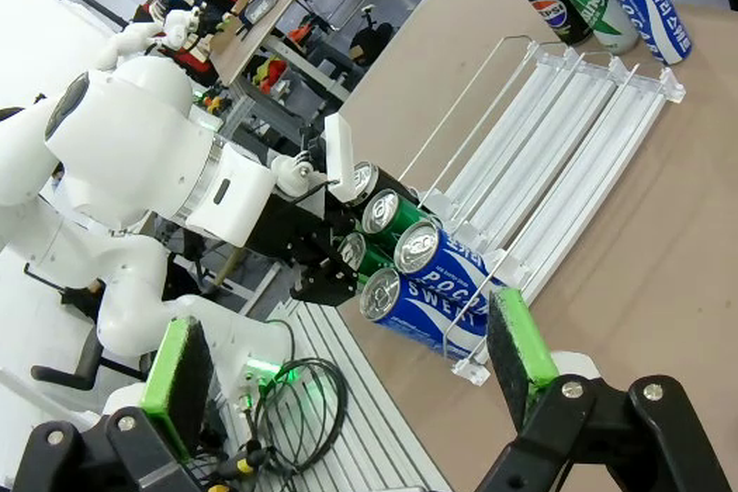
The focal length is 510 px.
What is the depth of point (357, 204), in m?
0.57
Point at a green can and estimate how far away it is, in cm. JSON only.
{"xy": [390, 214], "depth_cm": 50.7}
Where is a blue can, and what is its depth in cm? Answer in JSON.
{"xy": [433, 260], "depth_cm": 43.4}
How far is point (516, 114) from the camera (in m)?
0.66
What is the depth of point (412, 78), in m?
0.94
